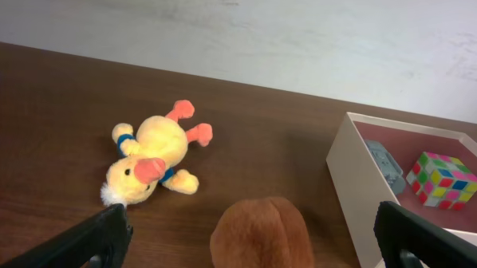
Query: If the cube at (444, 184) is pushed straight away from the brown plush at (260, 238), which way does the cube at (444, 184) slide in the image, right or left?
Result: right
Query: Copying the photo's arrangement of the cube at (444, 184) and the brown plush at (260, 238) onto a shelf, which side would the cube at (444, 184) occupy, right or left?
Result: right
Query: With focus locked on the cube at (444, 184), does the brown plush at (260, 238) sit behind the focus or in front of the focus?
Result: in front of the focus
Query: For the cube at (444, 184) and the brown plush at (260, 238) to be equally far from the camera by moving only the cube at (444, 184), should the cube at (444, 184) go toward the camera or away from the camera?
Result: toward the camera
